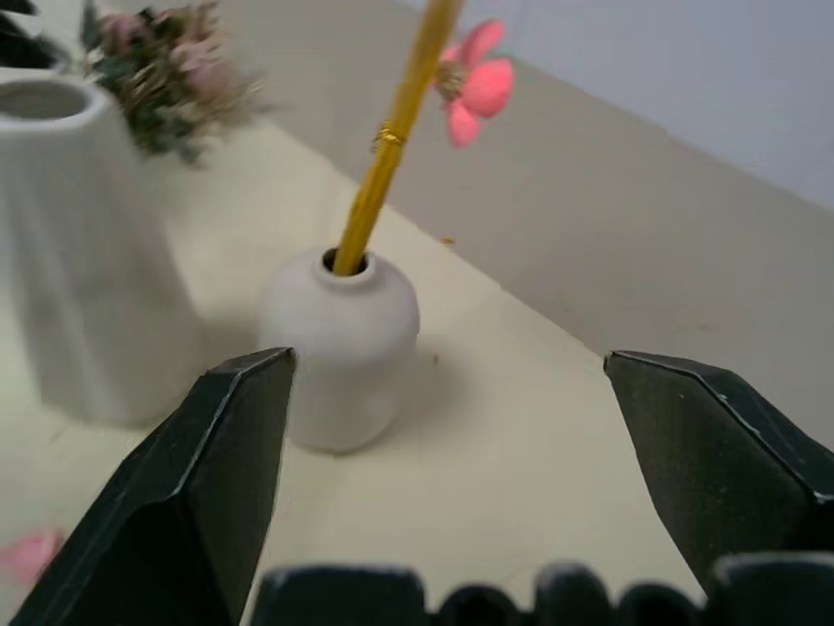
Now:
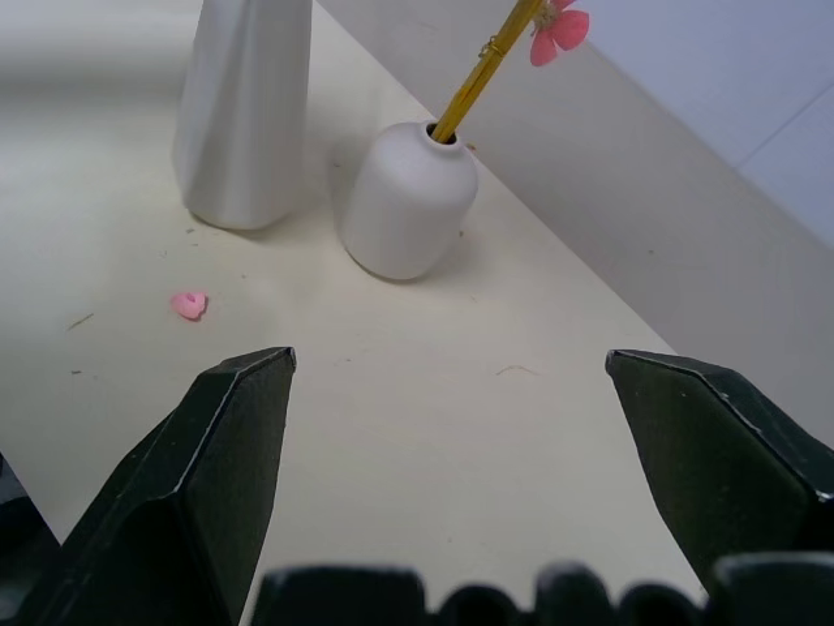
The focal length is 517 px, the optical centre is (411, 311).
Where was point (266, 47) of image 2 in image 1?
[50, 206]
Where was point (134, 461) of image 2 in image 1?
on the gripper
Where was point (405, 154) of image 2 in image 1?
[299, 298]
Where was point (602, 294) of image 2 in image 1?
hidden
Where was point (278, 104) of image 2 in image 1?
[103, 271]
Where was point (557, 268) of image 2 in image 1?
[576, 378]
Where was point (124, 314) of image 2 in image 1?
out of view
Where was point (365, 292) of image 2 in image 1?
[300, 476]
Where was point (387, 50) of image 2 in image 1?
[345, 150]
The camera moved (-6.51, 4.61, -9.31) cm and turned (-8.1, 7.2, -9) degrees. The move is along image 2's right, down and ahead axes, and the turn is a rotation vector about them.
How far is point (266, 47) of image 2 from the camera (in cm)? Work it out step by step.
Same point in image 1: (50, 206)
Lens distortion: small
Without the rotation = (50, 206) rotated by (8.1, -7.2, 9) degrees = (-48, 40)
Shift in x = -48 - 266 = -314 px
Pixels from centre = -48 - 411 = -459 px
Depth = (focal length * move right - pixels from centre * move ahead) / shift = (517 * (-6.51) - (-459) * (-9.31)) / (-314) = (-3365.67 - 4273.29) / (-314) = -7638.96 / (-314) = 24.3 cm
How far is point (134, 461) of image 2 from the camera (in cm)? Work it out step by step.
Same point in image 1: it moves with the camera, so can't triangulate
Estimated depth: about 6.2 cm
